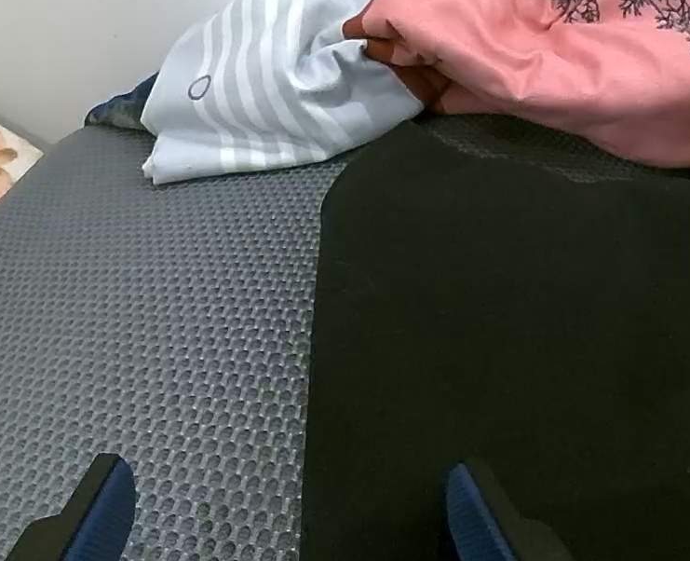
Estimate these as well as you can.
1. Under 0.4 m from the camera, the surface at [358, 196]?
yes
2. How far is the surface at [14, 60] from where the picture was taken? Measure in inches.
Roughly 16.2 in.
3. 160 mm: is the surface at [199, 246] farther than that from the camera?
yes
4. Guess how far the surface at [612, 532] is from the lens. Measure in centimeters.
Roughly 11.0 cm.
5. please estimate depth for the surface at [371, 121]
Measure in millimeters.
Depth: 274 mm.
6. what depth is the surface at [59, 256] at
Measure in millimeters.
Somewhere near 240 mm.
